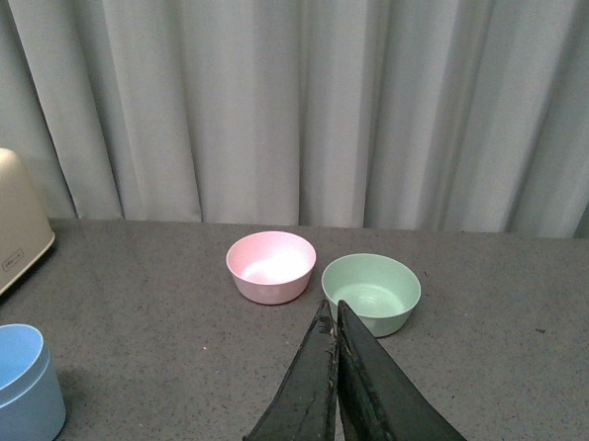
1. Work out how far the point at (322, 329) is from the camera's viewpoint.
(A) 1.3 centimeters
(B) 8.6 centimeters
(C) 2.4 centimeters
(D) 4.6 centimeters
(B) 8.6 centimeters
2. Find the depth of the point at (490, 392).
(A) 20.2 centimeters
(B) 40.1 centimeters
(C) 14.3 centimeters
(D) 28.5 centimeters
(B) 40.1 centimeters
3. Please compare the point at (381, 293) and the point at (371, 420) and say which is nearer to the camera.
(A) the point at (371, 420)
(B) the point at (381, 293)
(A) the point at (371, 420)
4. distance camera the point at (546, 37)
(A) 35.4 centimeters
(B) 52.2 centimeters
(B) 52.2 centimeters
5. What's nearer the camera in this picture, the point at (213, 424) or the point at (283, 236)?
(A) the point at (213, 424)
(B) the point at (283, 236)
(A) the point at (213, 424)
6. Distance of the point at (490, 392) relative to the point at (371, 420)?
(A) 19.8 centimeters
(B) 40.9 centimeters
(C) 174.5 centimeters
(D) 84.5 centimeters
(B) 40.9 centimeters
